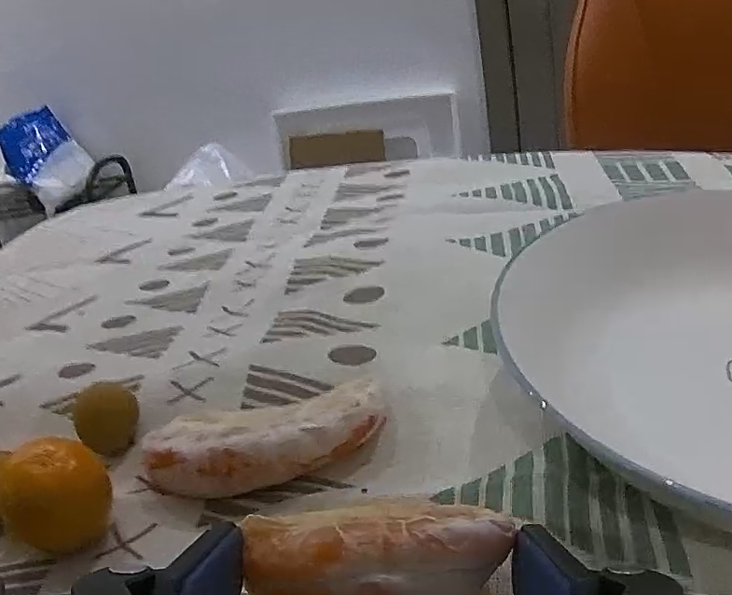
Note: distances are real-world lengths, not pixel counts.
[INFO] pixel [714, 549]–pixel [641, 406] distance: 64 millimetres
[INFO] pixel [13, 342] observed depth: 350 millimetres
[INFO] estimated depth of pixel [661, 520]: 177 millimetres
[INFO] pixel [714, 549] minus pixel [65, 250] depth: -311 millimetres
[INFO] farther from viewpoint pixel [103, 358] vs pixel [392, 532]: pixel [103, 358]
